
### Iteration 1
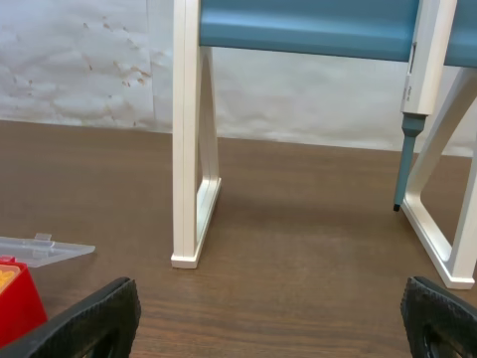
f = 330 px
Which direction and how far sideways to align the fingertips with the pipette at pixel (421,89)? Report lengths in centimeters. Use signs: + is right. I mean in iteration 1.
+11.9
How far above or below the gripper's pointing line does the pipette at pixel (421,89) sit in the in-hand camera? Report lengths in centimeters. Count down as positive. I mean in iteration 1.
-1.5

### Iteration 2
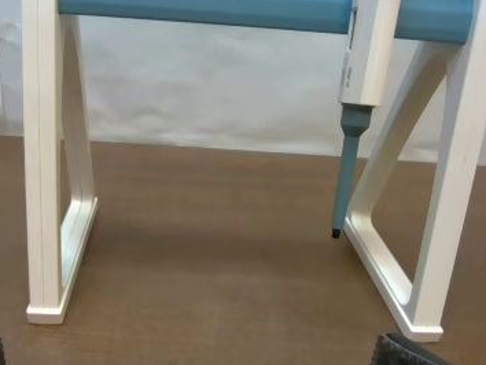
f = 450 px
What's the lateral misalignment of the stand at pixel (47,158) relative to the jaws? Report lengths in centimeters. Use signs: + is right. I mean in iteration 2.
-9.7
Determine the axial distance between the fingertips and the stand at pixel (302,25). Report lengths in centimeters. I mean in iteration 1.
23.2
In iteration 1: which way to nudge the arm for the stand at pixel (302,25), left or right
right
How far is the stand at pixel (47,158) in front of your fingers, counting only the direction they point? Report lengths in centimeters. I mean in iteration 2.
19.9
